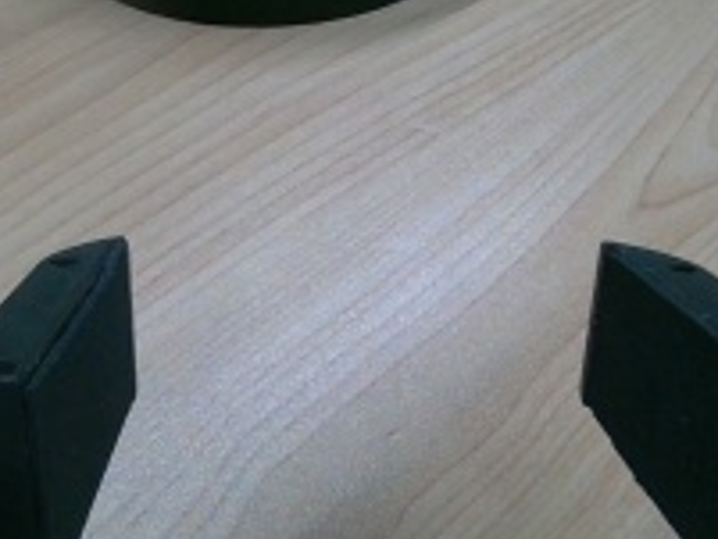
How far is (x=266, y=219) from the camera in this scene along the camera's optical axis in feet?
0.583

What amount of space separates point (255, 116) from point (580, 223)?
8.4 centimetres

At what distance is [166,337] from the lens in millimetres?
157

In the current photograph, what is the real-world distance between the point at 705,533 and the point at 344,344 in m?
0.086

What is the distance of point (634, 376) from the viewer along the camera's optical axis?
0.093 metres

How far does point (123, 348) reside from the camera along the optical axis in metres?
0.096

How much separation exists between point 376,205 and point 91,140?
74 mm

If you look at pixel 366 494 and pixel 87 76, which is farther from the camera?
pixel 87 76

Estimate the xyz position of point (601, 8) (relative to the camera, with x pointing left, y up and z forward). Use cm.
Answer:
(-7.2, 7.8, 23.6)

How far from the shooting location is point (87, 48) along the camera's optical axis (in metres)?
0.212

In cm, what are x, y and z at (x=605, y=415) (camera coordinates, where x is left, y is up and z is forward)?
(-3.1, -1.8, 10.1)

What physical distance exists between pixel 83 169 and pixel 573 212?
0.117m

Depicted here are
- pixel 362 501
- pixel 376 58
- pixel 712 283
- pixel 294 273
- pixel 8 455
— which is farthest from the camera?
pixel 376 58

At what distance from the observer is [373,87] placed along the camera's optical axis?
0.209 meters

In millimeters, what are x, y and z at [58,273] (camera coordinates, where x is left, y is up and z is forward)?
(35, 0, 88)

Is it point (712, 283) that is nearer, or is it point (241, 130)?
point (712, 283)

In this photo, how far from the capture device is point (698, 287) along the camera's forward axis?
0.089 m

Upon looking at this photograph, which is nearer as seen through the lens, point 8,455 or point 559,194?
point 8,455

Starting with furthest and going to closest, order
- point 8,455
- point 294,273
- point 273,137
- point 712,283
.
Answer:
point 273,137
point 294,273
point 712,283
point 8,455

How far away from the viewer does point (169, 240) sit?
0.564 ft

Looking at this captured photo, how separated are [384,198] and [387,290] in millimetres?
27

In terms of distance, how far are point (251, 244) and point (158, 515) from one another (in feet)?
0.208

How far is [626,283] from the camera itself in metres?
0.094
